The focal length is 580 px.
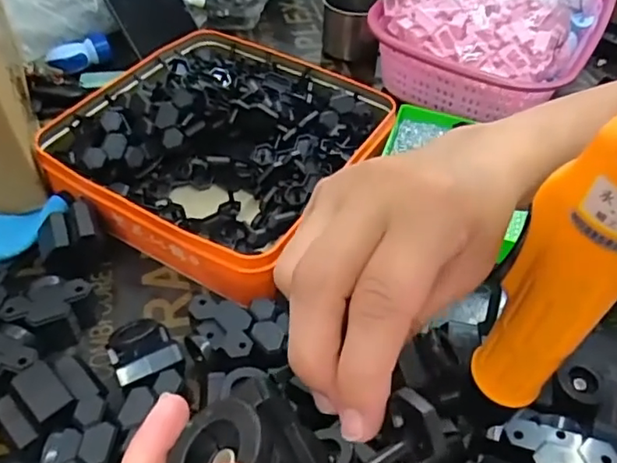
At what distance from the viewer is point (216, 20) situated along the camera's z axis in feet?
2.333

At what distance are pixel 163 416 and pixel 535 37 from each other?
1.725 feet

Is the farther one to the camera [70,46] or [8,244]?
[70,46]

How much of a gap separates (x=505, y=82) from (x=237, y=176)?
26.4 centimetres

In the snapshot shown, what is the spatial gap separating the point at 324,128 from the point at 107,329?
0.805 feet

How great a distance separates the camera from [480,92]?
56.2 centimetres

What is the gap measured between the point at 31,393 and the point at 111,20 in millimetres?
441

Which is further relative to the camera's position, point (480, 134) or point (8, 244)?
point (8, 244)

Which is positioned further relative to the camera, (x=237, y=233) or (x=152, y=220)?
(x=237, y=233)

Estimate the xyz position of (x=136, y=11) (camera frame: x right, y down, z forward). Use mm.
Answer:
(-190, -244, 640)

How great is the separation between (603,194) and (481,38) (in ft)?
1.392

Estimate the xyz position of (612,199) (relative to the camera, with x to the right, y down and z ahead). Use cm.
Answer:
(9.5, -1.0, 17.8)

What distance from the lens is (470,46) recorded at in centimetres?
55.9

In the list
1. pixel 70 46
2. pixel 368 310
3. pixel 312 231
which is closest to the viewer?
pixel 368 310

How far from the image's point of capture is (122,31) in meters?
0.636

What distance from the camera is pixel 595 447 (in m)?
0.313

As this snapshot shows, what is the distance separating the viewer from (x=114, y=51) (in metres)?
0.648

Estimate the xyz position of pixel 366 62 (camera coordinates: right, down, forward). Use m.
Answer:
(0.070, -0.202, 0.685)

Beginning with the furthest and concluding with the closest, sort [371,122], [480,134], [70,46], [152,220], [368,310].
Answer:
[70,46]
[371,122]
[152,220]
[480,134]
[368,310]

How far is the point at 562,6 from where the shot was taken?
562 millimetres

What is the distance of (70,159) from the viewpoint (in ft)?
1.658

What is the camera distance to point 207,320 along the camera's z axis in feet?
1.312

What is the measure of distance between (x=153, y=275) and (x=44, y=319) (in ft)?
0.310
